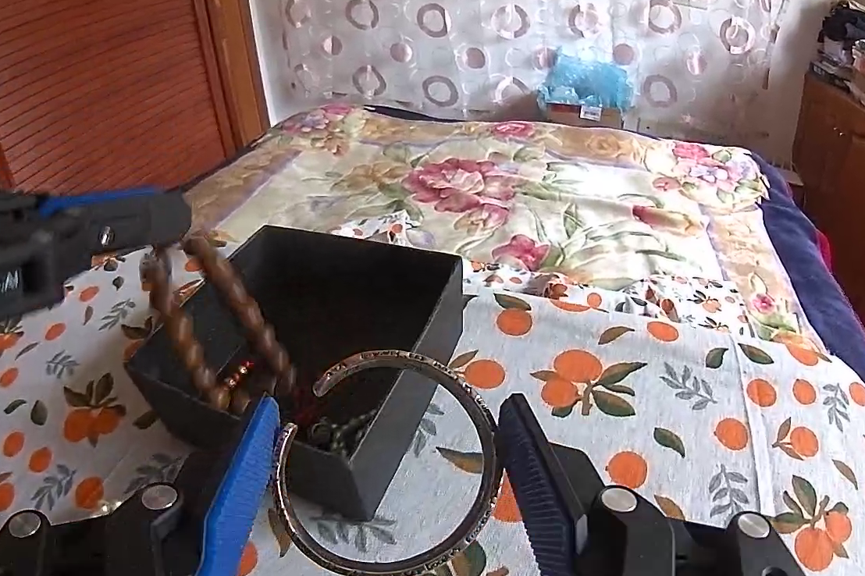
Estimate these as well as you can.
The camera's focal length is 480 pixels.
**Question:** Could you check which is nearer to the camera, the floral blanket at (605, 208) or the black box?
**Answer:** the black box

